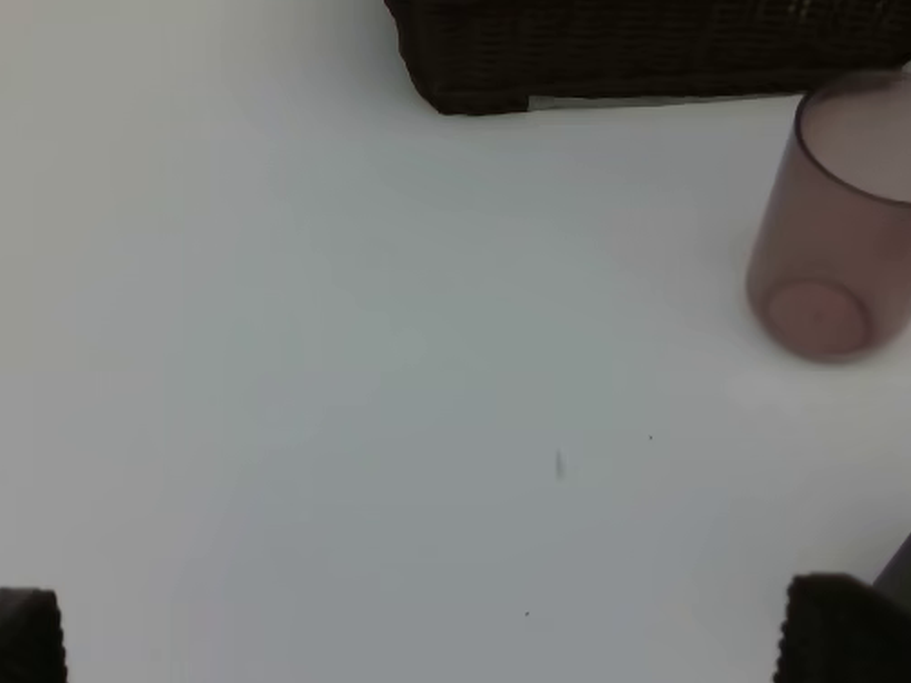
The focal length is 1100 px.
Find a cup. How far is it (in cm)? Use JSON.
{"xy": [853, 216], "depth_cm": 39.2}
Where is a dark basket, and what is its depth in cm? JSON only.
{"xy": [651, 19], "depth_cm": 50.6}
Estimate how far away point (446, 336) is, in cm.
47.7
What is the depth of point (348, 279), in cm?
49.9
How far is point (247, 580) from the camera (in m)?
0.406
